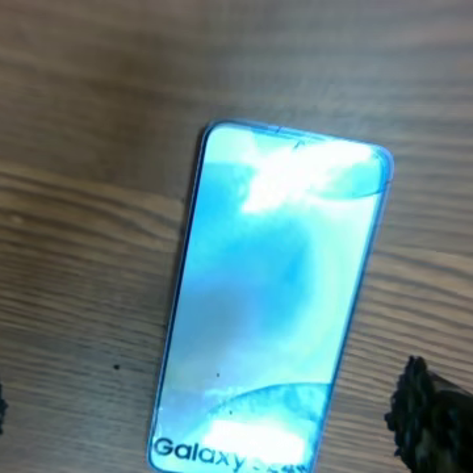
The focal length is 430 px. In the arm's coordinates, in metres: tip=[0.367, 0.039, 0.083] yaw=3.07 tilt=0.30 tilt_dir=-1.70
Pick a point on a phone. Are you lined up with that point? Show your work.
Phone: at (291, 184)
Spot straight below the gripper: (200, 287)
Offset right in the picture: about 0.035 m
Offset up in the picture: about 0.043 m
Picture right, in the arm's axes = (cos(yaw), sin(yaw)) = (cos(3.07), sin(3.07)) = (-0.997, 0.072)
Picture up, in the arm's axes = (-sin(yaw), cos(yaw)) = (-0.072, -0.997)
Move = offset right * picture right + offset up * picture up = 0.035 * (-0.997, 0.072) + 0.043 * (-0.072, -0.997) = (-0.038, -0.040) m
Target = tip + move = (0.367, 0.039) + (-0.038, -0.040) = (0.329, -0.001) m
Distance to move = sqrt((-0.038)^2 + (-0.040)^2) = 0.055 m
Lined up (within 0.02 m)? 0.055 >= 0.02, so no
